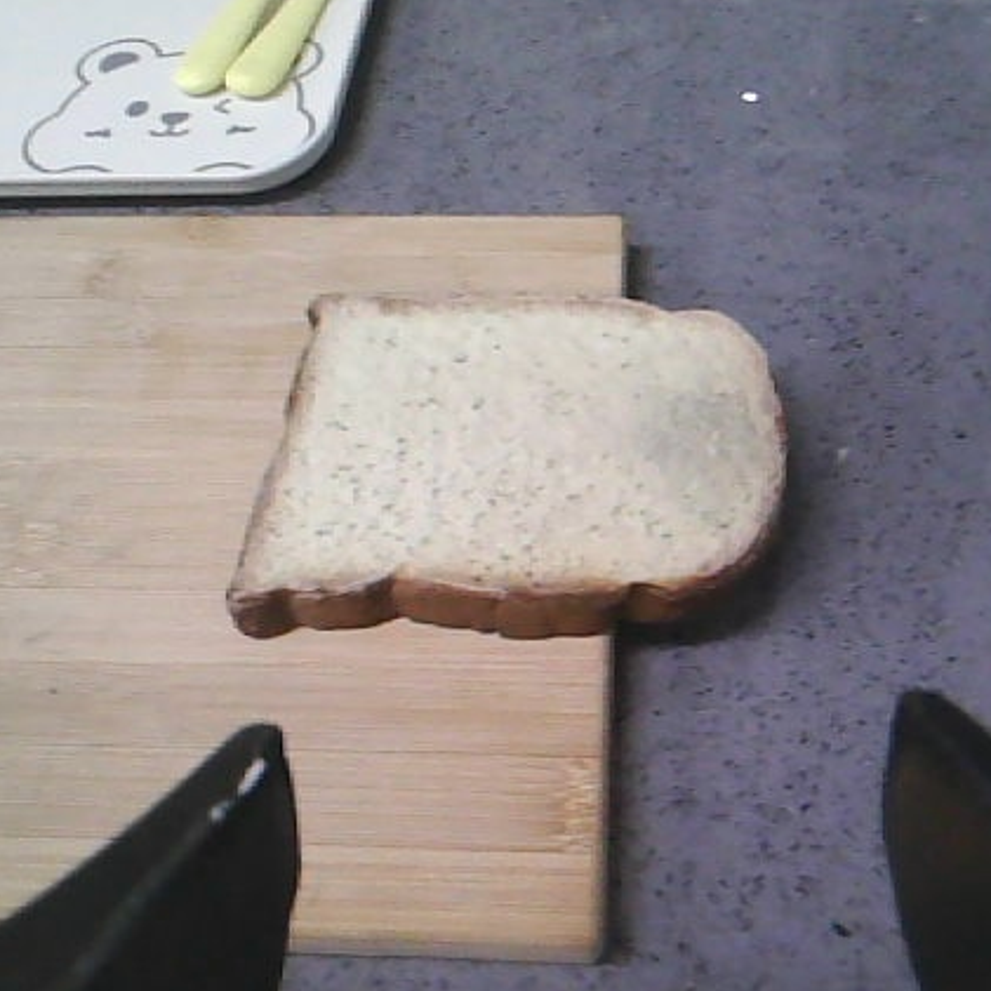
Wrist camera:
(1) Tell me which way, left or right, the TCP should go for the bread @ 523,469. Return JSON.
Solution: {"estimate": "left"}
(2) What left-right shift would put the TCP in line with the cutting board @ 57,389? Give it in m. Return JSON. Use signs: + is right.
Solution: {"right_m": -0.164}
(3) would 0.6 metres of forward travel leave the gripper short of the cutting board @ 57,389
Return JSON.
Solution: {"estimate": false}
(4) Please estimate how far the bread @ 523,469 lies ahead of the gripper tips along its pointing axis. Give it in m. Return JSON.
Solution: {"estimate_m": 0.189}
